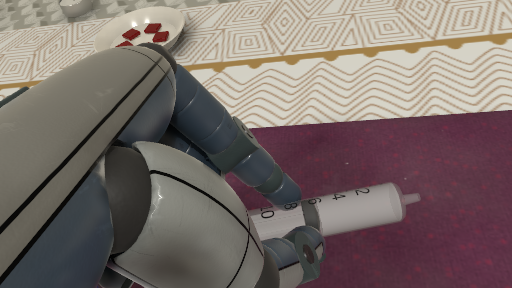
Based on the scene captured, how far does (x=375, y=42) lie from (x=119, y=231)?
35.1 cm

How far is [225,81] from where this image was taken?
38.3 cm

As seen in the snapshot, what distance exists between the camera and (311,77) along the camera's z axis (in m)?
0.365

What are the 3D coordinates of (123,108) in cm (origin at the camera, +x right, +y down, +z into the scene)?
(-2.9, -0.8, 9.2)

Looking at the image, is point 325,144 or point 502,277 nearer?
point 502,277

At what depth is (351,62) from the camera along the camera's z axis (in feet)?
1.213

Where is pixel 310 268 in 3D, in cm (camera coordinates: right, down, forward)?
(1.8, 4.1, 13.9)

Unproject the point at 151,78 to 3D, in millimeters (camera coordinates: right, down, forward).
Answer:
(-27, -17, 107)

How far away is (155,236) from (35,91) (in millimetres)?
39

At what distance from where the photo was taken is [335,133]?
1.014 ft

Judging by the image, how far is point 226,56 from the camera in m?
0.411

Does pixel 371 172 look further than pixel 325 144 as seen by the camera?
No

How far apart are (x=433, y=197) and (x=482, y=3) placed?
9.49 inches

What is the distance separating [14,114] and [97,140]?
0.049 ft

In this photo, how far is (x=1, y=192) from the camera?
0.061 meters

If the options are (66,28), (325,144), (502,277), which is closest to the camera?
(502,277)

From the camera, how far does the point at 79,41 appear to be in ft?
1.601

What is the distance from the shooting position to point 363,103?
1.085 ft

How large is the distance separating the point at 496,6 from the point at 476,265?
275mm

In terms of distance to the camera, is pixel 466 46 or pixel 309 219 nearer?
pixel 309 219

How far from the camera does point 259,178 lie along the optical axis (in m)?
0.162

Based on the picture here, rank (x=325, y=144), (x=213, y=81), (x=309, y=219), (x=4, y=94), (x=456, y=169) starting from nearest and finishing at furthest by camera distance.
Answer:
1. (x=309, y=219)
2. (x=456, y=169)
3. (x=325, y=144)
4. (x=213, y=81)
5. (x=4, y=94)

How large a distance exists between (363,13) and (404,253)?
0.882 ft
